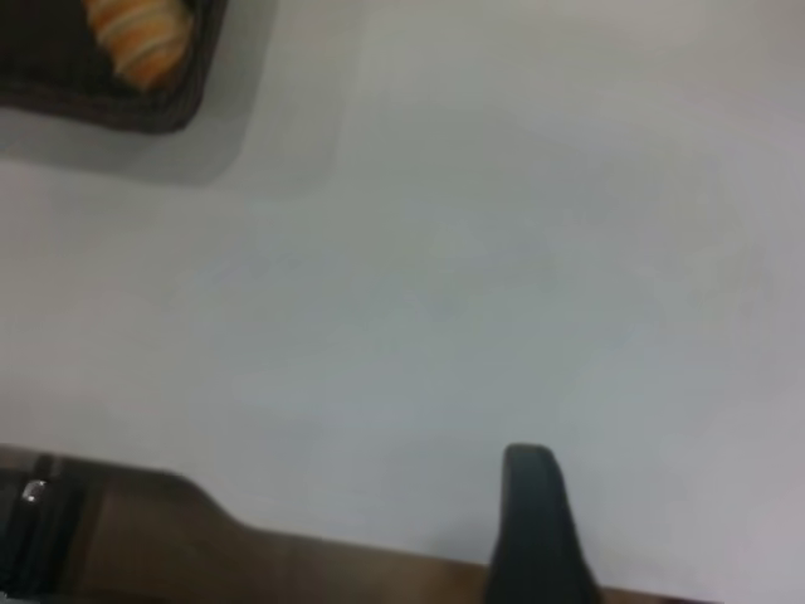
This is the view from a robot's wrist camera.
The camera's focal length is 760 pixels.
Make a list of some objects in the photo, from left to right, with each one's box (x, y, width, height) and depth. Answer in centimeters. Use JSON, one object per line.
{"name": "dark brown basket", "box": [0, 0, 228, 133], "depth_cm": 54.1}
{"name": "striped croissant bread", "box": [83, 0, 109, 92], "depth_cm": 48.7}

